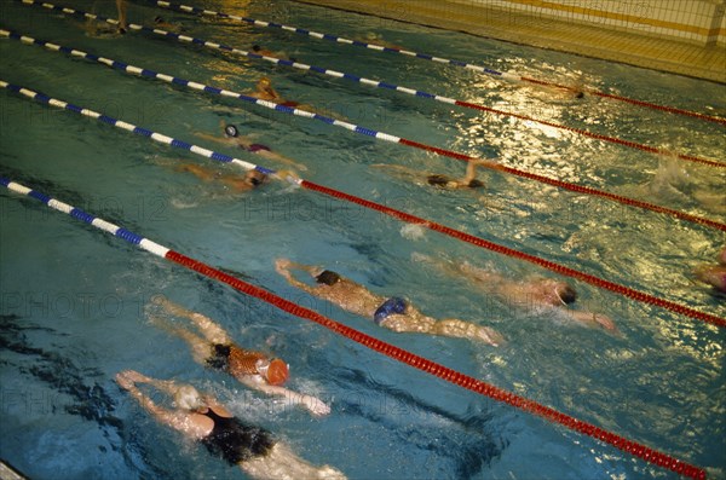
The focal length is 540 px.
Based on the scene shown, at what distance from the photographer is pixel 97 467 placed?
2.90 meters

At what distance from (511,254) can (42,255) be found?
13.0 ft

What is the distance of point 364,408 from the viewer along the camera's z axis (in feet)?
10.8

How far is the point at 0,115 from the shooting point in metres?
6.62

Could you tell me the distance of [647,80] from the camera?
901 centimetres

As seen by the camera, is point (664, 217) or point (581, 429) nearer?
point (581, 429)

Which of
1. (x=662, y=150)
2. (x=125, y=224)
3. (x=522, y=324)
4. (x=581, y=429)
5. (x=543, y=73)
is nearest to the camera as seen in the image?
(x=581, y=429)

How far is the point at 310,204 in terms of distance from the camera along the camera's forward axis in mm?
5277

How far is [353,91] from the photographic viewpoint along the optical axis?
8.14 m

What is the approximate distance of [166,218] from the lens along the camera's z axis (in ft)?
16.3

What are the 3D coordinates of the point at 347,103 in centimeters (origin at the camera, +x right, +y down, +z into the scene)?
(-22, -196, 770)

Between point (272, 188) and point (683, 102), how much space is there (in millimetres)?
6641

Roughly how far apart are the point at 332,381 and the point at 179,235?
2136mm

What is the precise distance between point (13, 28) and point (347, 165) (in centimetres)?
774

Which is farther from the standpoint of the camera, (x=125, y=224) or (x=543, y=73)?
(x=543, y=73)

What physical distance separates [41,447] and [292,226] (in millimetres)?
2613

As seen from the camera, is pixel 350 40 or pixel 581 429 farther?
pixel 350 40

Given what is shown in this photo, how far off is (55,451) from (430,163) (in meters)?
4.49

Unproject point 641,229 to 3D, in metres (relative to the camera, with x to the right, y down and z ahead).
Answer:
(2.66, -0.10, 5.12)

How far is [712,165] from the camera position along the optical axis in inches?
252

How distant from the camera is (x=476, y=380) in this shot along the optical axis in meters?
3.46

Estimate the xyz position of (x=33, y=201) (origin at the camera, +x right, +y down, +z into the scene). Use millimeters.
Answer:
(-3087, -362, 5035)

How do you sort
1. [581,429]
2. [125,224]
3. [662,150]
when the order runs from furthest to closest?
[662,150]
[125,224]
[581,429]
